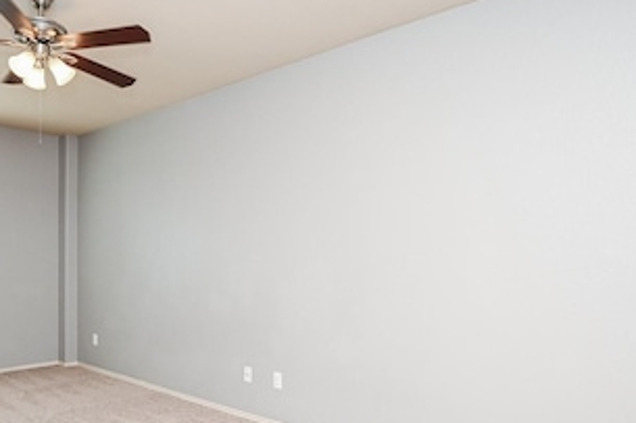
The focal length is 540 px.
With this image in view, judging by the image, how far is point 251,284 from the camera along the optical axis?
14.2 feet

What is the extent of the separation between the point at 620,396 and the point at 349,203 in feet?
6.10

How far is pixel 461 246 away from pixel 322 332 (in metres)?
1.18

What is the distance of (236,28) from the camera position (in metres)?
3.46

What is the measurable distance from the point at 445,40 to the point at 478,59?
25 centimetres

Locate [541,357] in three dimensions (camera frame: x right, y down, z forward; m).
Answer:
(1.13, 0.77, 2.96)

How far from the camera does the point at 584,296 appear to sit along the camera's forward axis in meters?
2.87

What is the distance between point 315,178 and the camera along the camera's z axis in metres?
3.98

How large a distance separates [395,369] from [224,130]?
7.94ft

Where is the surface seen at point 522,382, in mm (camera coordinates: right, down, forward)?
(1053, 922, 2997)

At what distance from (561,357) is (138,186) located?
4047 mm

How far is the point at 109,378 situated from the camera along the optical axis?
5.33 m

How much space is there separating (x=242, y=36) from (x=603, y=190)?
2.24 m

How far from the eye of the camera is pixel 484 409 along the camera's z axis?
311 centimetres

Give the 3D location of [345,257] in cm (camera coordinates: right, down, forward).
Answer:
(15, 33, 377)

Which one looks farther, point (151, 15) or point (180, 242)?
point (180, 242)

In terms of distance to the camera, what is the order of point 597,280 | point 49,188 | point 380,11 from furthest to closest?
point 49,188 → point 380,11 → point 597,280

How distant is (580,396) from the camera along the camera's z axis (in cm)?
283

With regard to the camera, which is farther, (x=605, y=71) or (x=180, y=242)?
(x=180, y=242)

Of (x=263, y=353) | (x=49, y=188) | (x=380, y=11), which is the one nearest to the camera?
(x=380, y=11)

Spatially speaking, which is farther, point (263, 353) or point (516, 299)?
point (263, 353)

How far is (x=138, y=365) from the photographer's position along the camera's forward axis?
204 inches

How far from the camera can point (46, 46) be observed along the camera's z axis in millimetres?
2703
